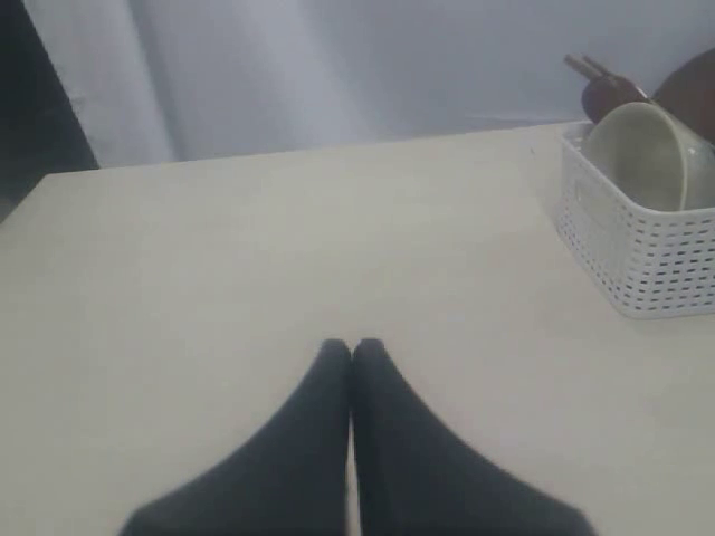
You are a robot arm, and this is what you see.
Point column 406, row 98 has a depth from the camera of 800 millimetres.
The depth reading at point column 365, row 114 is 807 millimetres.
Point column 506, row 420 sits 344 millimetres from the camera.
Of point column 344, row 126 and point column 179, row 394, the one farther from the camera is point column 344, row 126.
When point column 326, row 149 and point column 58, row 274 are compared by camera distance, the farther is point column 326, row 149.
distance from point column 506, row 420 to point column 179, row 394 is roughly 220 millimetres
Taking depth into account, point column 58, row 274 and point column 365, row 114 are 464 millimetres apart.
